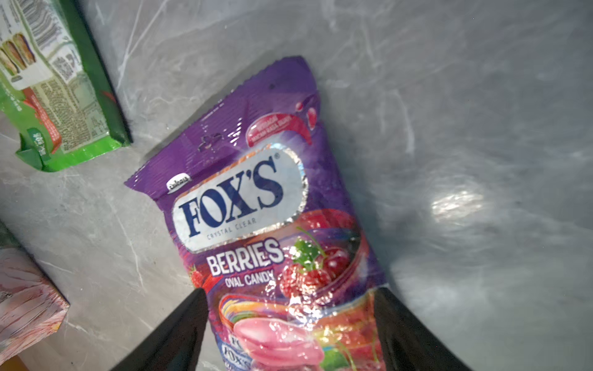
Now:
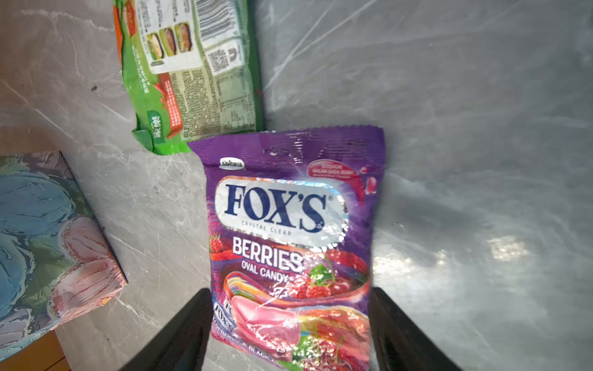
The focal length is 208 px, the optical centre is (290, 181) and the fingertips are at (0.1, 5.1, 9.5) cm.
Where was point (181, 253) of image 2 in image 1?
[102, 264]
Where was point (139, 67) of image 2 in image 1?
[2, 85]
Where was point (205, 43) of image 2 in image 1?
[44, 52]
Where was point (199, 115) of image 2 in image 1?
[71, 126]
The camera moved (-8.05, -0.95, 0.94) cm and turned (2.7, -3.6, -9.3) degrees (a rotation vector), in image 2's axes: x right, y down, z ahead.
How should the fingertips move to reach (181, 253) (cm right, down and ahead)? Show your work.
In image 1: (102, 264)
Lens distortion: small
Corrected for the turn = (102, 264) rotated by (-2.7, 3.6, 9.3) degrees = (111, 241)
Disparity in x = 111 - 181 = -70 px
Pixels from centre = 111 - 290 = -179 px
Depth = (focal length × move right - pixels from centre × move ahead) / disparity = (208 × (-8.05) - (-179) × 0.94) / (-70) = (-1674.4 - (-168.26)) / (-70) = -1506.14 / (-70) = 21.5 cm
Right of the camera ≈ -11.3 cm
Down from the camera ≈ 6.9 cm
Offset = (right, down, depth) - fingertips = (-11.3, 6.9, 21.5) - (0.1, 5.1, 9.5) = (-11.4, 1.8, 12.0) cm
Would the fingertips close on that exact spot? no
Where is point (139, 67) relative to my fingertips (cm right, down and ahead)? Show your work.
In image 1: (2, 85)
Lens distortion: small
Corrected for the turn = (2, 85) rotated by (-2.7, 3.6, 9.3) degrees = (59, 64)
Disparity in x = 59 - 139 = -80 px
Pixels from centre = 59 - 290 = -231 px
Depth = (focal length × move right - pixels from centre × move ahead) / disparity = (208 × (-8.05) - (-231) × 0.94) / (-80) = (-1674.4 - (-217.14)) / (-80) = -1457.26 / (-80) = 18.2 cm
Right of the camera ≈ -13.2 cm
Down from the camera ≈ -9.3 cm
Offset = (right, down, depth) - fingertips = (-13.2, -9.3, 18.2) - (0.1, 5.1, 9.5) = (-13.3, -14.4, 8.7) cm
Would the fingertips close on that exact spot? no
